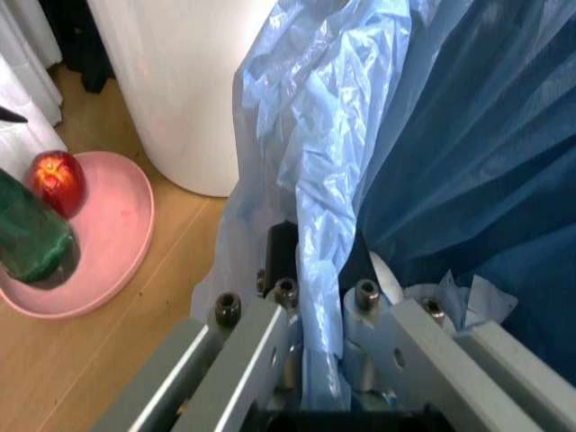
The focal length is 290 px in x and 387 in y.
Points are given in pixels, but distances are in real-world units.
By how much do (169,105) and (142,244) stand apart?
6.11 inches

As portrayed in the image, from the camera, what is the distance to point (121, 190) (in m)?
0.450

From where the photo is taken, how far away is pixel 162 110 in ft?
1.238

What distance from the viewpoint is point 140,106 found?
1.286ft

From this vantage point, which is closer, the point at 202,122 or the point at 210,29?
the point at 210,29

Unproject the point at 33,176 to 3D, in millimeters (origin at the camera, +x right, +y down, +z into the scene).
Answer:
(-333, -41, 377)

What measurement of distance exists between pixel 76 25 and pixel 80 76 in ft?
0.311

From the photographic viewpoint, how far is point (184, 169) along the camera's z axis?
445 millimetres

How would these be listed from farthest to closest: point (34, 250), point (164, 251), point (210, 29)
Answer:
point (164, 251) → point (34, 250) → point (210, 29)

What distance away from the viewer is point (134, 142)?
515 millimetres

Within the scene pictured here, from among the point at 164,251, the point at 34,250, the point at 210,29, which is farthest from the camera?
the point at 164,251

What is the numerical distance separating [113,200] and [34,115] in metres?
0.130

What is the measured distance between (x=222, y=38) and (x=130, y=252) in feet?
0.853

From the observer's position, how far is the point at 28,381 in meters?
0.352

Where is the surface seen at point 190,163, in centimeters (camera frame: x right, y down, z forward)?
(-14.4, -6.2, 43.4)

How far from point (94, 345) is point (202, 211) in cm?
20.1

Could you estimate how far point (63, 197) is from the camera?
39.9cm

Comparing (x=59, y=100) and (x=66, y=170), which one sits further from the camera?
(x=59, y=100)

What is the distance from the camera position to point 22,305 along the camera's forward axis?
0.364 meters

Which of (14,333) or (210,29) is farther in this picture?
(14,333)

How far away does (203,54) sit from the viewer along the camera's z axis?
0.314 meters

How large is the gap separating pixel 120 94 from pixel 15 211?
29.5 centimetres

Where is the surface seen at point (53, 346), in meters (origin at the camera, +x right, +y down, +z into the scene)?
(-0.301, 0.123, 0.369)
